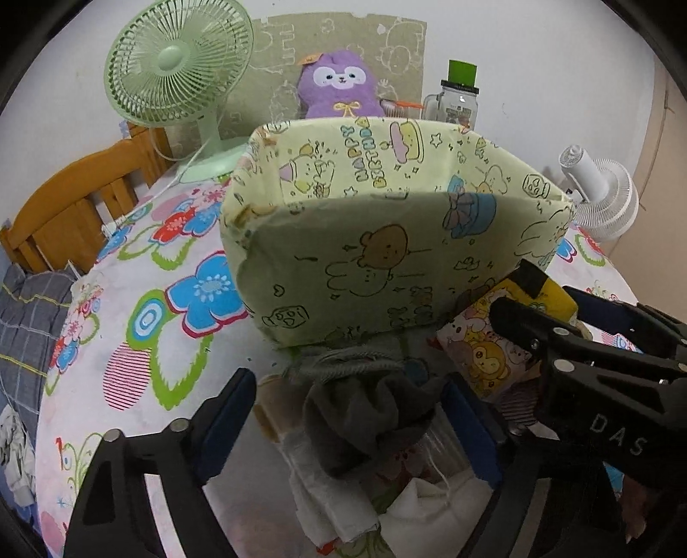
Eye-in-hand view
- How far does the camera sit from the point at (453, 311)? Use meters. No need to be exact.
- Somewhere near 0.16 meters.
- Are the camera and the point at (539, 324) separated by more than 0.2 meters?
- no
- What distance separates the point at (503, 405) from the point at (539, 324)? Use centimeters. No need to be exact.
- Close to 7 centimeters.
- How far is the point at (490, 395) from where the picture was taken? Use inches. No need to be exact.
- Approximately 4 inches.
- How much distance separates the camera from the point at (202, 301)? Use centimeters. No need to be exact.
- 19 centimeters, roughly.
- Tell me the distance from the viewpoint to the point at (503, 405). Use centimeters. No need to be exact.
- The camera is 13 centimeters from the point at (503, 405).
